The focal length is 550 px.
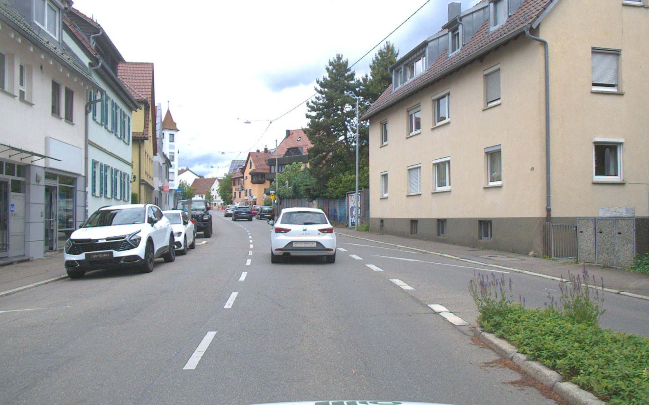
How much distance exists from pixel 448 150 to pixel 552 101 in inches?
259

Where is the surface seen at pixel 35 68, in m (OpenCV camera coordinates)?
(-8.94, -3.79, 16.57)

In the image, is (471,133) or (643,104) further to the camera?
(471,133)

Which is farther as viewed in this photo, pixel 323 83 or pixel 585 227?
pixel 323 83

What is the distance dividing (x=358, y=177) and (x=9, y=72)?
87.7ft

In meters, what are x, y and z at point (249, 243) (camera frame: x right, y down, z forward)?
(-3.38, 1.76, 22.98)

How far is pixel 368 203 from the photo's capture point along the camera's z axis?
36025mm

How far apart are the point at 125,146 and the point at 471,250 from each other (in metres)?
19.0

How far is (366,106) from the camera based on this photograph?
40317 millimetres

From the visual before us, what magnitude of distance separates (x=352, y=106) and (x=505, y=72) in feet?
70.5

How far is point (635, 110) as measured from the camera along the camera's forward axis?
18.2 meters

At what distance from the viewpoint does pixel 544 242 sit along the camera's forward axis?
17283mm

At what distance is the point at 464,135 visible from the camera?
22.3 metres

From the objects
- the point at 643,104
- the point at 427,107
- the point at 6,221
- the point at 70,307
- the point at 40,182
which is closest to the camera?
the point at 70,307

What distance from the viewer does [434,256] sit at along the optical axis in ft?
60.5

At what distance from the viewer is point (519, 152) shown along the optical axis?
1860 centimetres

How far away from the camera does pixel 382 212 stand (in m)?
31.8

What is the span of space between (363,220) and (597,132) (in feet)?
63.5

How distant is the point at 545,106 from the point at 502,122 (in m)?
2.26

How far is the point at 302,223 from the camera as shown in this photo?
13823 mm

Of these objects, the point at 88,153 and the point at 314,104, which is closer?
the point at 88,153

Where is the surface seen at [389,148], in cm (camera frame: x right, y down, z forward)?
(337, -272, 3057)

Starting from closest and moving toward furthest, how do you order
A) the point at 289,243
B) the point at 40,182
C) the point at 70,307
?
the point at 70,307 → the point at 289,243 → the point at 40,182
